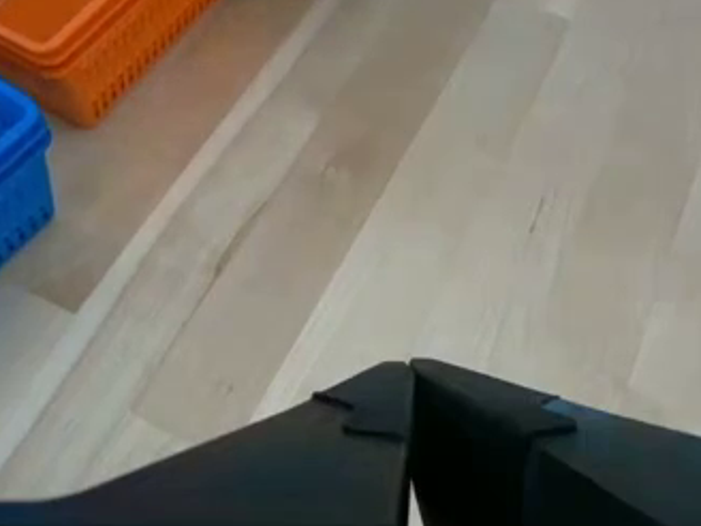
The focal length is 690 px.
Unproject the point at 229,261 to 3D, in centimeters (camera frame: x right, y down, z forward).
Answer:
(-5.8, 0.0, 33.4)

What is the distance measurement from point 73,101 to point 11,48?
1.50 inches

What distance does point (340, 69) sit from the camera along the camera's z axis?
1.339 ft

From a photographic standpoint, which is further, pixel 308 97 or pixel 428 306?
pixel 308 97

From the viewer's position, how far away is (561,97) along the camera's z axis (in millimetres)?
408

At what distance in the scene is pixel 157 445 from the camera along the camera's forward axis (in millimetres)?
283

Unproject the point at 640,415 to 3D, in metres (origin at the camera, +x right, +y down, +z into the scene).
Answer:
(0.129, 0.068, 0.306)

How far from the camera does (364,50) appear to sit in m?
0.418

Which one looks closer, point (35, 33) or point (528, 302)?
point (528, 302)

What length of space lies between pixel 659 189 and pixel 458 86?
12.6cm

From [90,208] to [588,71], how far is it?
0.297 meters

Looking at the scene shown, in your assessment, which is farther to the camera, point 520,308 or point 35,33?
point 35,33

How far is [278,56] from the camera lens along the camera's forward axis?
41.0 cm

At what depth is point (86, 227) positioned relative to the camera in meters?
0.339

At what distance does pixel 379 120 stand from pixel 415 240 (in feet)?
0.266

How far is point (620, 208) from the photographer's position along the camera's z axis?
36.8 centimetres

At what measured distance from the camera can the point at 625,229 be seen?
1.182 ft

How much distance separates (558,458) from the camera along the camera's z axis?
0.056m

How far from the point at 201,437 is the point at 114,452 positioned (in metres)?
0.036

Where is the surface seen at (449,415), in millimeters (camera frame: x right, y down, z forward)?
(12, 18, 83)

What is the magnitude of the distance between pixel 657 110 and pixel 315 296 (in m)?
0.237
